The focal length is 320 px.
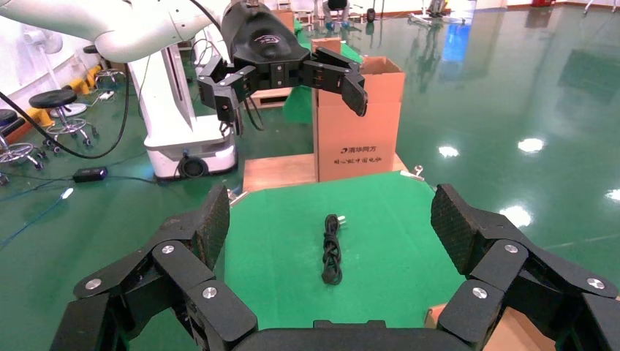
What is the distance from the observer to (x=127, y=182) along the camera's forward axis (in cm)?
221.3

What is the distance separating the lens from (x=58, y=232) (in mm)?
1850

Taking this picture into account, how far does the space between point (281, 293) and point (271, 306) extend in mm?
34

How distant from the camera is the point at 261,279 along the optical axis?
67.5cm

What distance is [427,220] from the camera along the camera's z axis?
81.0 cm

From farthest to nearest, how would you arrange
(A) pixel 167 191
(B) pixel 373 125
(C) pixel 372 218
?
(A) pixel 167 191 → (B) pixel 373 125 → (C) pixel 372 218

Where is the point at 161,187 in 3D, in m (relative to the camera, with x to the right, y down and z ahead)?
(-1.012, 0.057, 2.143)

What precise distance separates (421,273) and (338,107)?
945 millimetres

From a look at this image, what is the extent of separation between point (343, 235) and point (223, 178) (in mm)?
1557

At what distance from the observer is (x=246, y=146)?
246.5cm

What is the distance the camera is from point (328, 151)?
158.6 centimetres

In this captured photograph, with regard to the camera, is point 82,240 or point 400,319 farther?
point 82,240

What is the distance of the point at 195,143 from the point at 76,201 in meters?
0.884

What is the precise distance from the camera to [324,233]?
76.8cm

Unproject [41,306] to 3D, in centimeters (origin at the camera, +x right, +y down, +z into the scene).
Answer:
(-124.4, 58.7, 145.2)

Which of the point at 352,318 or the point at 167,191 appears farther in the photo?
the point at 167,191

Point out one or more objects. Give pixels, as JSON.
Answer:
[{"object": "tall cardboard carton", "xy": [358, 121]}, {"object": "power cord", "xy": [332, 252]}]

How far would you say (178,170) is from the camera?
2.140 m
